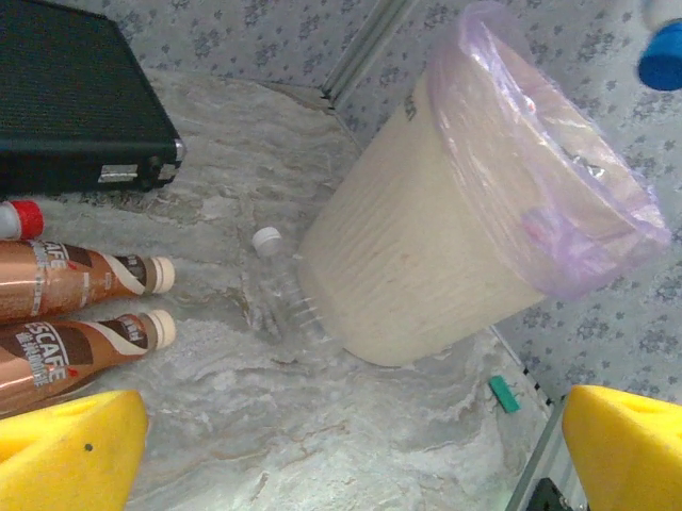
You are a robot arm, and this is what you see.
The left/right gap between the gripper fingers and the red cap measures 0.253 m left.
To line the gripper up with the orange-brown bottle located at (48, 279), it needs to move 0.207 m left.
To center the black case located at (86, 125) on the tool axis, the gripper moves 0.232 m left and 0.019 m up.
